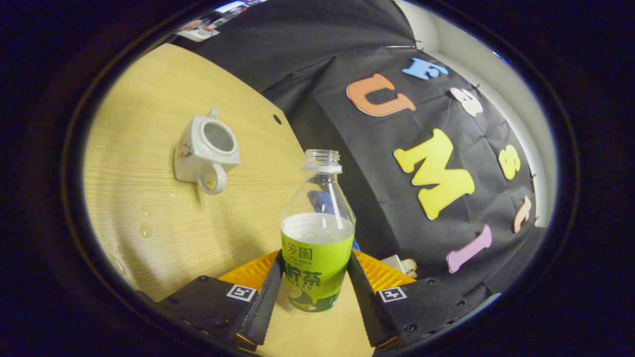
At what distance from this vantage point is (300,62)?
29.59 inches

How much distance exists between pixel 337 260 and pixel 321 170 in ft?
0.26

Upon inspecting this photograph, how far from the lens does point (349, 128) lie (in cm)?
68.6

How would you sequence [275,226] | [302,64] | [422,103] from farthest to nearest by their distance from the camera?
[302,64], [422,103], [275,226]

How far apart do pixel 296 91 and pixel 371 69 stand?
1.694 feet

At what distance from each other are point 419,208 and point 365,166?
0.31m

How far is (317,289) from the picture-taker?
108mm

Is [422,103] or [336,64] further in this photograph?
[336,64]

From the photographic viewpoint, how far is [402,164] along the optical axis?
0.61 metres

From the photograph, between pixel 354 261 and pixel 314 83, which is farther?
pixel 314 83

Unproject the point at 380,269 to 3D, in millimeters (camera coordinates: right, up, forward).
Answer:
(46, -74, 96)

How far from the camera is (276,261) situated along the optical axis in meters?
0.11

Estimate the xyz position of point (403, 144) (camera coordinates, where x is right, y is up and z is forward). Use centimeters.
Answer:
(37.1, 19.0, 62.2)

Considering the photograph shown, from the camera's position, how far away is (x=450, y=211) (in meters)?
0.51

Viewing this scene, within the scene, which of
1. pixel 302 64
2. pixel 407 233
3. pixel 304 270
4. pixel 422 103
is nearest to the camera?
pixel 304 270

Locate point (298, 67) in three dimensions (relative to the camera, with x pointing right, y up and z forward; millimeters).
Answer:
(-135, 844, 770)

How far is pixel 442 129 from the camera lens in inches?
22.97

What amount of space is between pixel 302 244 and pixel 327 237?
18 millimetres

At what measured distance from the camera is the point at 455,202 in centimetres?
50.9

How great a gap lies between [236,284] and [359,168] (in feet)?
2.08

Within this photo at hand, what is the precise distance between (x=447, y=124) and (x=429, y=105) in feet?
0.50

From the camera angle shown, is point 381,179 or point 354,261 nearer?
point 354,261

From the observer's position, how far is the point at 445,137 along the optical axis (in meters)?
0.57
